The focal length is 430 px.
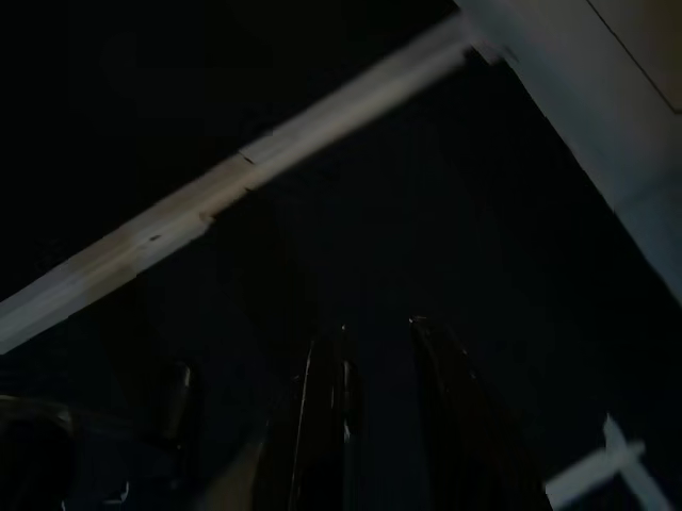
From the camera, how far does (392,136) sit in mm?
559

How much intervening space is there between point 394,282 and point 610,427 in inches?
11.80

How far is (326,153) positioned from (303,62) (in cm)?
12.9

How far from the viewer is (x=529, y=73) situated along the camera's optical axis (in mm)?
562

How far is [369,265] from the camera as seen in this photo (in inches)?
21.56

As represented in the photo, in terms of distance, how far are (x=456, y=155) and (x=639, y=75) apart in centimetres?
26.2

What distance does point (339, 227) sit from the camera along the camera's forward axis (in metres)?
0.553

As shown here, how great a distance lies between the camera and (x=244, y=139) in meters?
0.566

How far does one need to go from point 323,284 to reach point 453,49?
35.4 cm

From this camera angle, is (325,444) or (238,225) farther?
(238,225)

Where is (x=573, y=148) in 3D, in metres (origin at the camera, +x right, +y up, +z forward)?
(0.297, 0.131, 0.550)

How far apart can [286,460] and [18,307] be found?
0.675 metres

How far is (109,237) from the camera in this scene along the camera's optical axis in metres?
0.575

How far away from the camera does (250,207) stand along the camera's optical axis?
559 mm

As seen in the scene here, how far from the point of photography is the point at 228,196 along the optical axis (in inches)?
22.10

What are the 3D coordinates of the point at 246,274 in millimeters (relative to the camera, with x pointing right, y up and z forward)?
(-123, -31, 560)

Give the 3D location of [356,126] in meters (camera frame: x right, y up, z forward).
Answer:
(0.019, 0.162, 0.561)

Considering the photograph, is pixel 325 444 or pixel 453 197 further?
pixel 453 197

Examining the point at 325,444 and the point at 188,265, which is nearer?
the point at 325,444

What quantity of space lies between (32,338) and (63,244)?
133mm

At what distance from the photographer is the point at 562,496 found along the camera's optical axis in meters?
0.491
